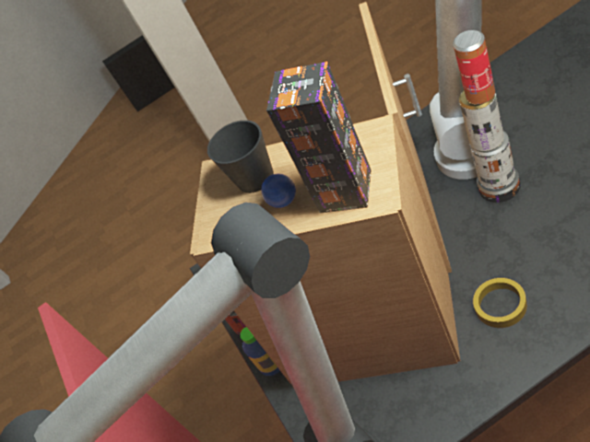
Question: What's the range from the camera to the surface at (149, 265)?
Answer: 3.00 m

Question: i need the depth for the box @ (320, 137)
Answer: 0.95 m

Question: Where along the depth axis is the can @ (482, 123), counting from the camera?
Answer: 1.39 m

Question: Could you check if the surface at (483, 385) is closer to the camera than 0.5 m? Write 1 for yes and 0 for no.
Answer: 0

Question: If you measured from the camera, how much farther would the surface at (8, 14) be than the surface at (499, 158)?
Answer: 1.81 m

Question: Need depth of the surface at (454, 156) from the camera.
Answer: 1.57 m

Question: the surface at (262, 104) further than 1 m from cam
Write 1 for yes and 0 for no.
Answer: 1

Question: What's the camera depth reading for the surface at (382, 350)?
Answer: 1.32 m

